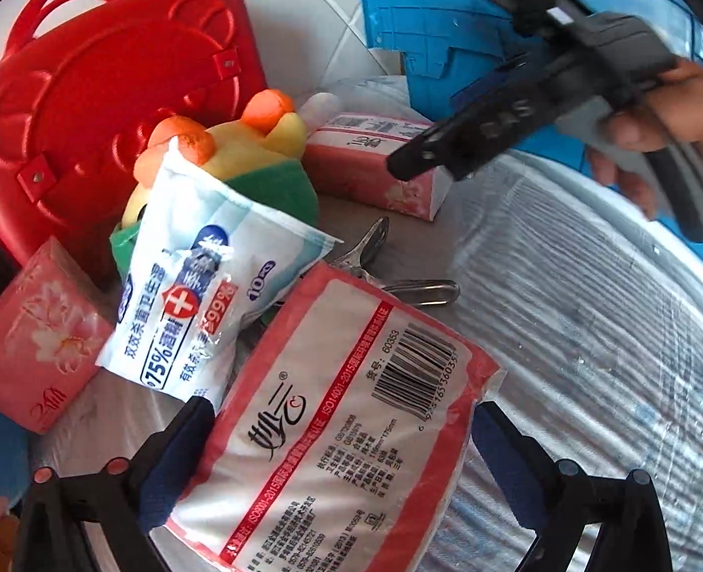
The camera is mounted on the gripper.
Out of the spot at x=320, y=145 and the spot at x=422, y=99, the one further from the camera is the spot at x=422, y=99.
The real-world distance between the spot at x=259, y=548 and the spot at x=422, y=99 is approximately 42.6 centimeters.
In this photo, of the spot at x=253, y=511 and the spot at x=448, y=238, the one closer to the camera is the spot at x=253, y=511.
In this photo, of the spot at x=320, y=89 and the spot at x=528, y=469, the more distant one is the spot at x=320, y=89.
